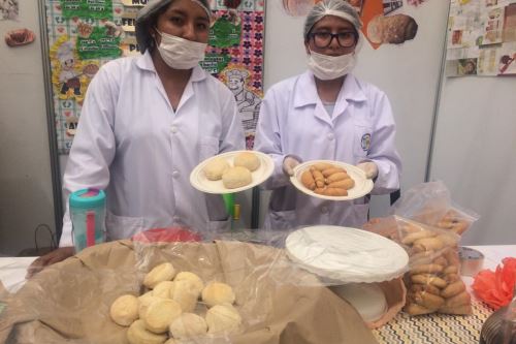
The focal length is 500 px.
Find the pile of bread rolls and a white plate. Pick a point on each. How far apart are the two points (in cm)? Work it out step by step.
Pile of bread rolls: at (175, 308), depth ≈ 103.4 cm
White plate: at (347, 254), depth ≈ 112.2 cm
Difference in the image plane ≈ 38.2 cm
Depth difference = 112.2 − 103.4 = 8.8 cm
Straight-line distance = √(difference in the image plane² + depth difference²) = √(38.2² + 8.8²) = 39.2 cm
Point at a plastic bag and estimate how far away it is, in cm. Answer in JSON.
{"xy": [427, 266], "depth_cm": 112.3}
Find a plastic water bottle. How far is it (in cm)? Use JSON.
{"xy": [88, 217], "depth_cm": 119.8}
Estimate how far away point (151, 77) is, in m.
1.646
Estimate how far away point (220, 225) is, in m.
1.727
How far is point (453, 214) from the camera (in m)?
1.273
